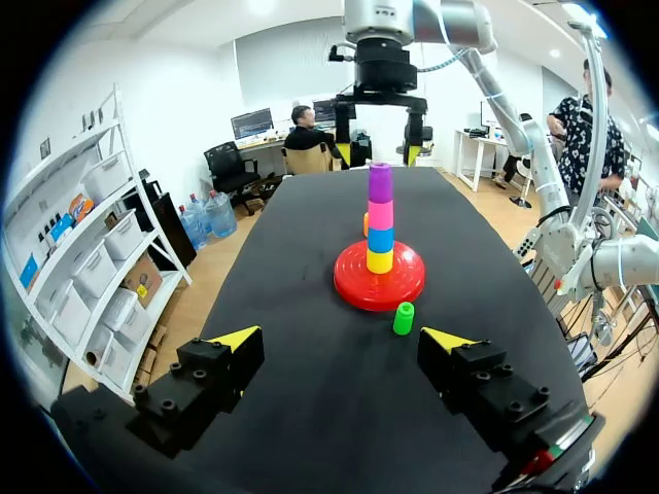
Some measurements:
What's the depth to the spot at pixel (x=350, y=176)? Report lengths in metres. A rough figure will do. Number only.

0.9

What's the range from the camera to the spot at pixel (x=482, y=302)? Report lengths in metres. A rough figure will do. Number only.

0.3

In the actual world, the spot at pixel (x=366, y=127) is how far from the spot at pixel (x=482, y=302)? Report lengths in metres. A rough figure will do. Number only.

3.1

How far does the spot at pixel (x=366, y=127) lie from the point of view of this shot? Report lengths in metres. A rough figure will do. Number only.

2.8

Depth estimate for the spot at pixel (x=298, y=156), please. Report lengths in metres. A rough figure will do. Number only.

2.0

Which one is less deep in the scene, the spot at pixel (x=291, y=99) or the spot at pixel (x=188, y=149)?

spot at pixel (x=188, y=149)

Compute the norm of the vector from the spot at pixel (x=298, y=156) to the spot at pixel (x=291, y=99). Report lengths in metres. A rough figure will do. Number only.

1.6

